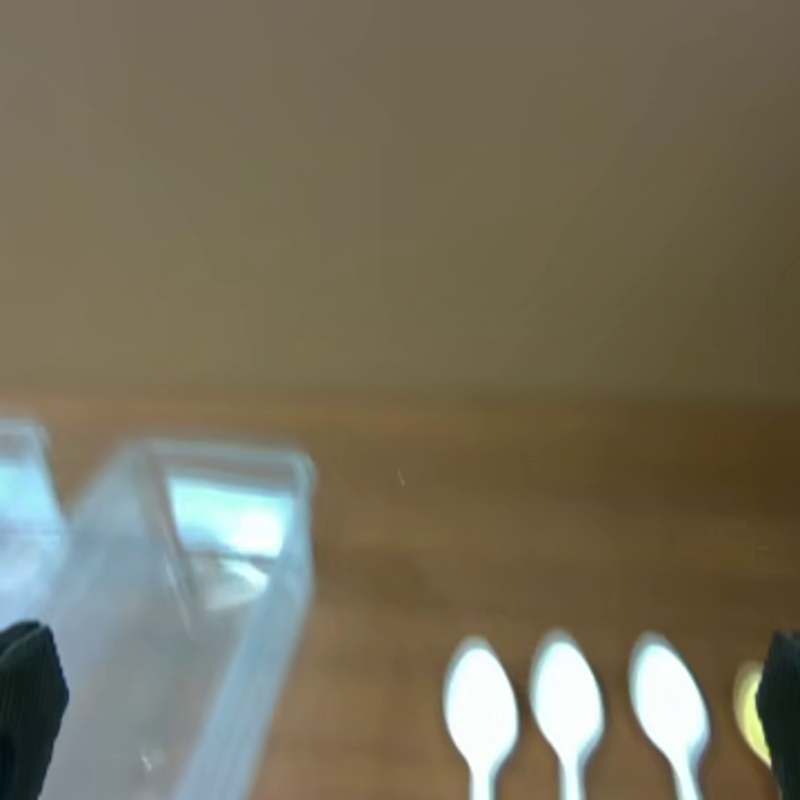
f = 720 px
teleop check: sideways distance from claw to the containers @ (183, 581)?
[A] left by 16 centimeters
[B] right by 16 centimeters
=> [A]
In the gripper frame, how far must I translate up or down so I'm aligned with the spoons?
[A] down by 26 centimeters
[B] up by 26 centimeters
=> [A]
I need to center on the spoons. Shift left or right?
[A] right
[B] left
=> [A]
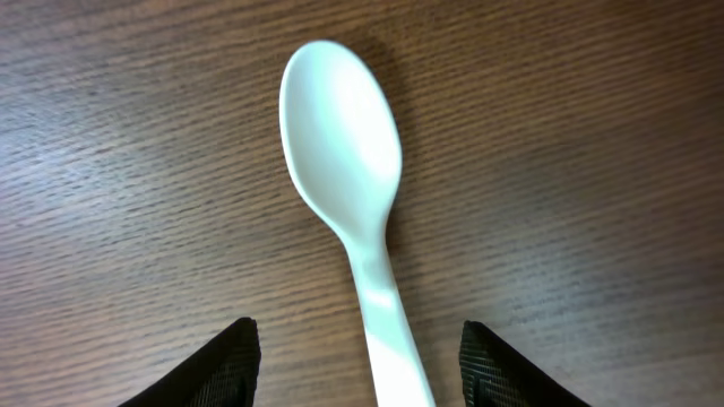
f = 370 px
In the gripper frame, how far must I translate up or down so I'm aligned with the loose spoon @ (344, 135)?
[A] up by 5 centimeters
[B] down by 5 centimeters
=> [A]
